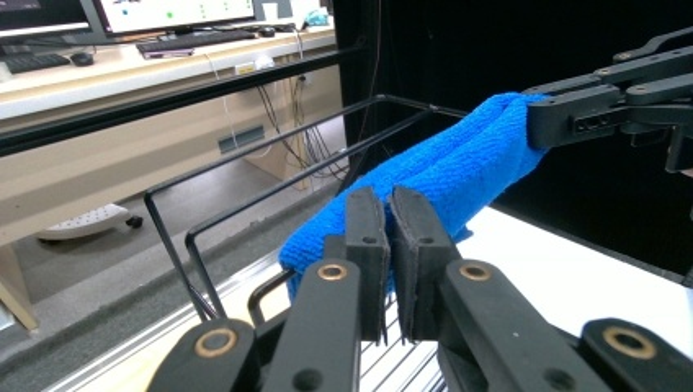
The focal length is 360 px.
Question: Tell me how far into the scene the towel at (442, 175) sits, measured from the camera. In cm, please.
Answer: Close to 15.2 cm.

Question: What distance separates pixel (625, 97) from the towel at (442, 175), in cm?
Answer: About 9.8 cm apart.

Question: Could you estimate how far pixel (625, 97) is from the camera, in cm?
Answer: Approximately 16.4 cm.

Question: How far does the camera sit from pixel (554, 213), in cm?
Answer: It's about 125.7 cm away.

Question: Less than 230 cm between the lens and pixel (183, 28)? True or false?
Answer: true

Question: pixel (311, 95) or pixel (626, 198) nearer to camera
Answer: Looks like pixel (626, 198).

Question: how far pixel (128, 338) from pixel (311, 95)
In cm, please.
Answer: About 118.8 cm.

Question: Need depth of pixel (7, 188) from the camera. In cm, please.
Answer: About 101.8 cm.

